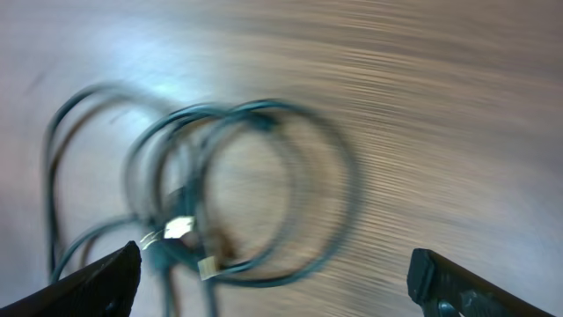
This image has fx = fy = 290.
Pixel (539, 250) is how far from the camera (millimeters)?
It's roughly 175 millimeters from the lens.

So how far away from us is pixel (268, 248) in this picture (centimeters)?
Maybe 19.9 centimeters.

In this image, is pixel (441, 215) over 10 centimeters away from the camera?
yes

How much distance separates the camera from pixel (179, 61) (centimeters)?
Somewhere near 21.2 centimeters.

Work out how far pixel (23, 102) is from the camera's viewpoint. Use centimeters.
I'd estimate 23.2 centimeters.

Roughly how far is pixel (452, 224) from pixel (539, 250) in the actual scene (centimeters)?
About 5.2 centimeters apart.

